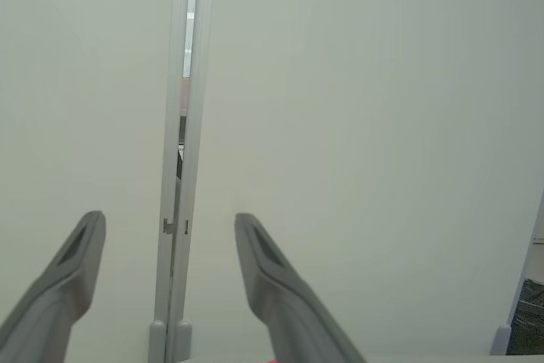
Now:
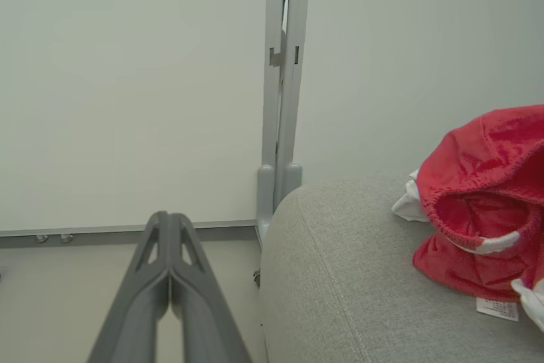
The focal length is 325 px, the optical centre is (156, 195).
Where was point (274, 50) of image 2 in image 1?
[167, 220]
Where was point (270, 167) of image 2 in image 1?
[162, 323]
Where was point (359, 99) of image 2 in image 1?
[239, 269]
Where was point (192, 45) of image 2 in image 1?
[96, 205]
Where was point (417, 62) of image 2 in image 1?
[284, 245]
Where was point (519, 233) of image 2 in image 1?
out of view
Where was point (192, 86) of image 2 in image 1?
hidden
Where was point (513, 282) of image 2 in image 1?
out of view
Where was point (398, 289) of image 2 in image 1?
out of view
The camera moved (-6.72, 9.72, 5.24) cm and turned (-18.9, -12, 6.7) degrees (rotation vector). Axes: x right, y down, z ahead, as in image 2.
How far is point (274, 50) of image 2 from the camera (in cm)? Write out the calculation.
Same point in image 1: (167, 220)
Lens distortion: small
Without the rotation = (167, 220) rotated by (18.9, 12, -6.7) degrees = (235, 104)
Parallax in y = 104 - 50 = 54 px
Pixels from centre = 104 - 195 = -91 px
Depth = (focal length * move down - pixels from centre * move ahead) / parallax = (325 * 9.72 - (-91) * 5.24) / 54 = (3159 - (-476.84)) / 54 = 3635.84 / 54 = 67.3 cm
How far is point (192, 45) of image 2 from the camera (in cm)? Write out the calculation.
Same point in image 1: (96, 205)
Lens distortion: small
Without the rotation = (96, 205) rotated by (18.9, 12, -6.7) degrees = (159, 99)
Parallax in y = 99 - 45 = 54 px
Pixels from centre = 99 - 195 = -96 px
Depth = (focal length * move down - pixels from centre * move ahead) / parallax = (325 * 9.72 - (-96) * 5.24) / 54 = (3159 - (-503.04)) / 54 = 3662.04 / 54 = 67.8 cm
